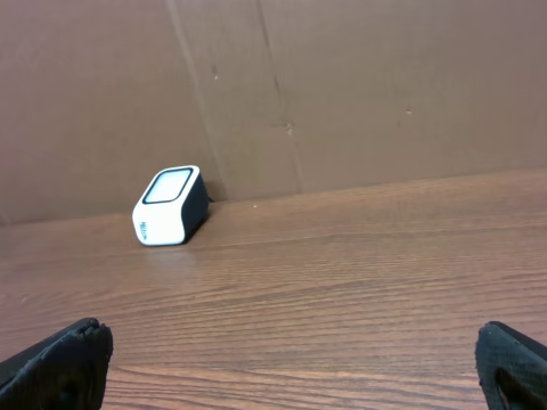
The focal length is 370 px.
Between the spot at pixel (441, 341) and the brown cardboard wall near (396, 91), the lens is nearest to the spot at pixel (441, 341).
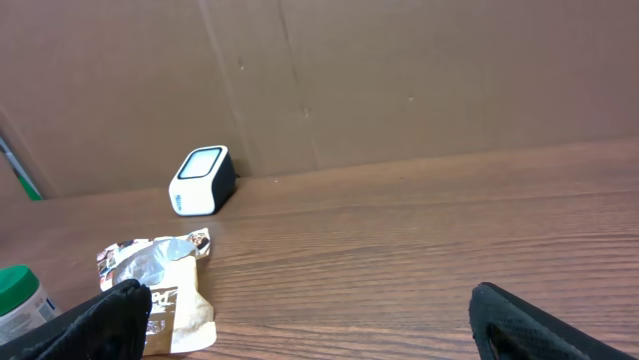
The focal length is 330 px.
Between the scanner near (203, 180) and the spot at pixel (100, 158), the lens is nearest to the scanner near (203, 180).
